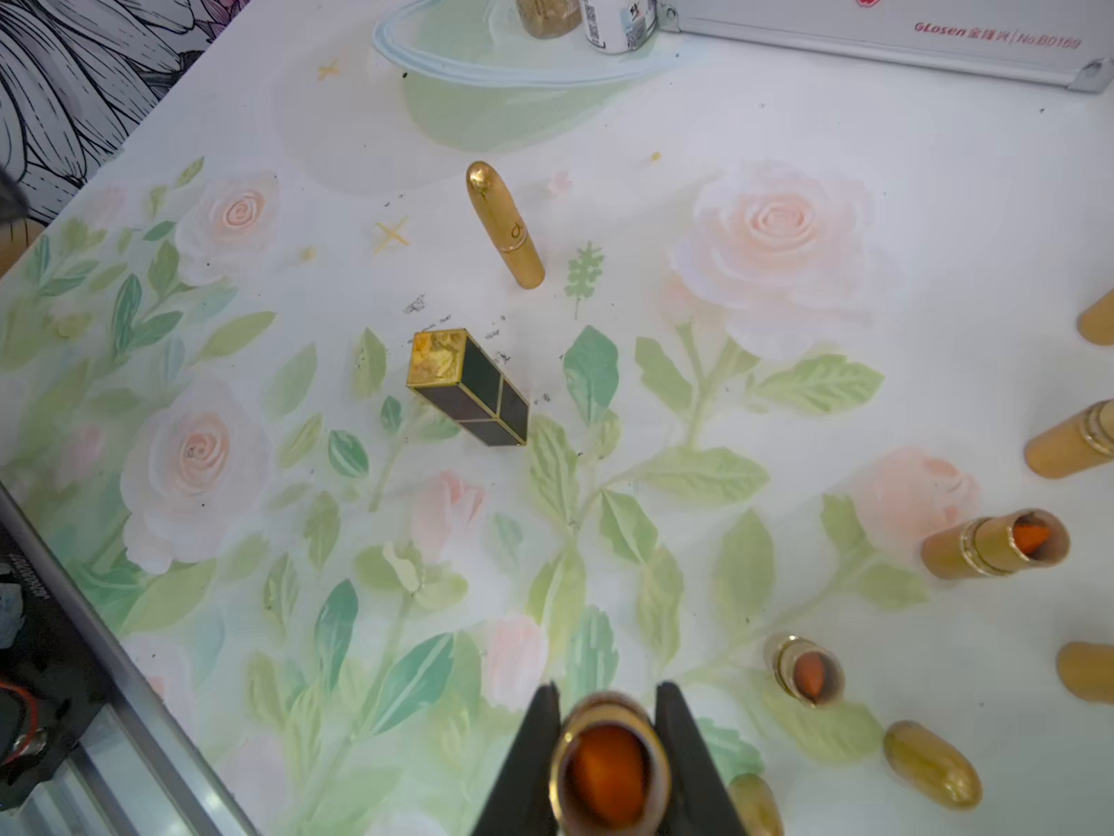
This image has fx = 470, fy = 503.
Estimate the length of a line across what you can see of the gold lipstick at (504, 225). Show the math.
Physical span ≈ 7.2 cm
Edge pixels: (473, 163), (535, 287)
Apparent span = √((535 - 473)² + (287 - 163)²) = 139 px
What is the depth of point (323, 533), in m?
0.257
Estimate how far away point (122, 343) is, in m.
0.334
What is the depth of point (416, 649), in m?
0.229
